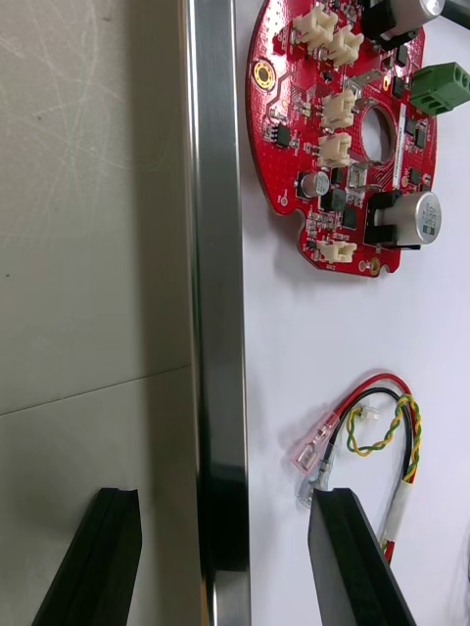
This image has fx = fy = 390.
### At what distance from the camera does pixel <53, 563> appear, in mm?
97 mm.

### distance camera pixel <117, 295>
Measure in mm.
98 mm.

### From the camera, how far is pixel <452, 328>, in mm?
163 mm.

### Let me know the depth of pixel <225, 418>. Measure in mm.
89 mm.

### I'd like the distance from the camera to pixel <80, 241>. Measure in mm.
93 mm.

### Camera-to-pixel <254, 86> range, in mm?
97 mm.

